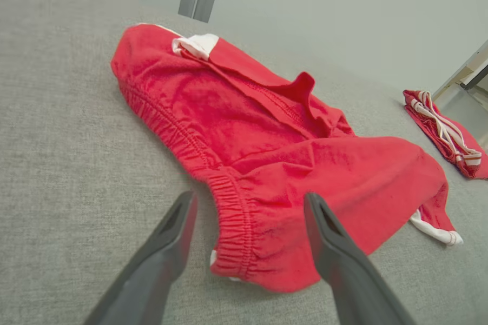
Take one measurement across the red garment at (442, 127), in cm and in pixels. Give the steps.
Actual size ≈ 20.0 cm
Opposite edges: (410, 90), (486, 178)
Size in pixels = √((486 - 410)² + (178 - 90)²) = 116 px
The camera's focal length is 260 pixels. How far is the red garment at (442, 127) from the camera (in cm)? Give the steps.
Distance from the camera = focal length × actual size / size in pixels = 260 × 20.0 / 116 = 44.8 cm
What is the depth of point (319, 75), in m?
0.397
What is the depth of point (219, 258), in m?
0.135
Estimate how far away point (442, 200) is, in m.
0.285
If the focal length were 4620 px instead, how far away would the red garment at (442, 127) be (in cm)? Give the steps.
Distance from the camera = focal length × actual size / size in pixels = 4620 × 20.0 / 116 = 796.6 cm
